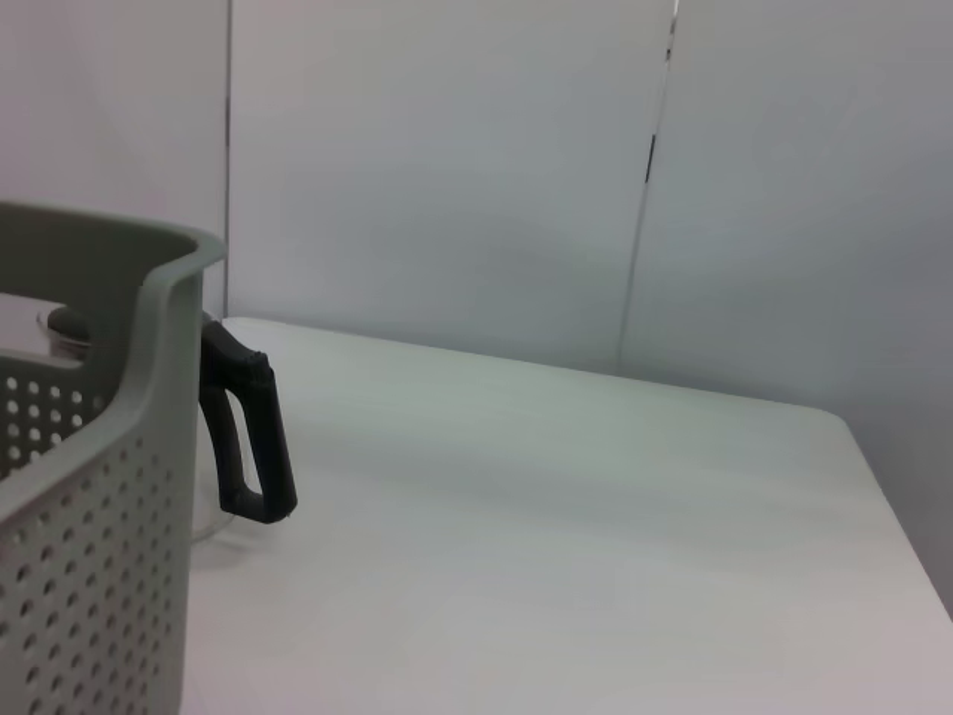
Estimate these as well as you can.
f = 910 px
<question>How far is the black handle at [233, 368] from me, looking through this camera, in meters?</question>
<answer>0.455</answer>
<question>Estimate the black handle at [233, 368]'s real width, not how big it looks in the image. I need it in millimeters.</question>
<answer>39</answer>
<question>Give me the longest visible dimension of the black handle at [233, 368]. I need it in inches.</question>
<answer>4.1</answer>
